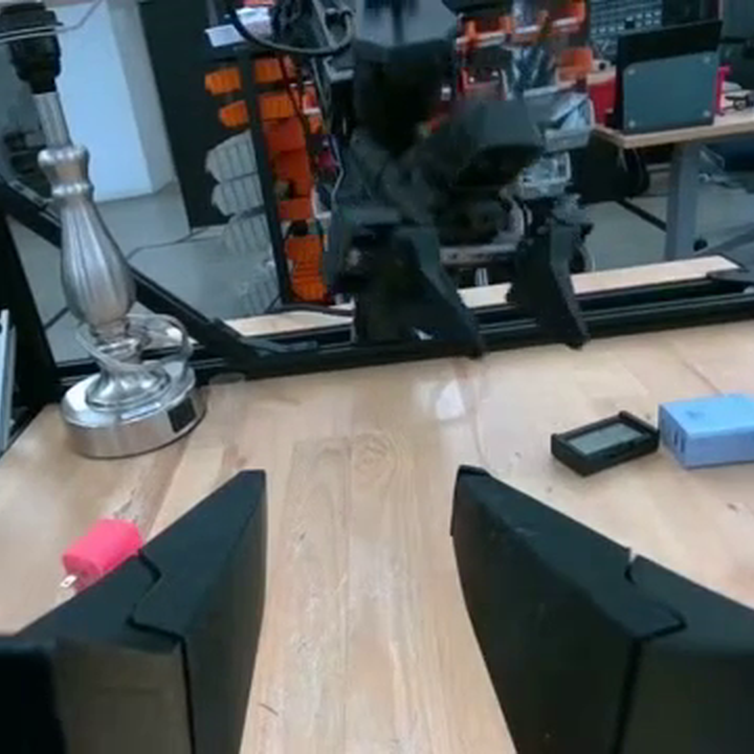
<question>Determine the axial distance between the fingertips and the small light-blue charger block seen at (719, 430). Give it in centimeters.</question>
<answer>27.4 centimeters</answer>
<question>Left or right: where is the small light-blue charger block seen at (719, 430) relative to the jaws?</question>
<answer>Right</answer>
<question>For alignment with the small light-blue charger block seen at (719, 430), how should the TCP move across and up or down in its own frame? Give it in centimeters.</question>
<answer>24.8 centimeters to the right; 11.6 centimeters down</answer>
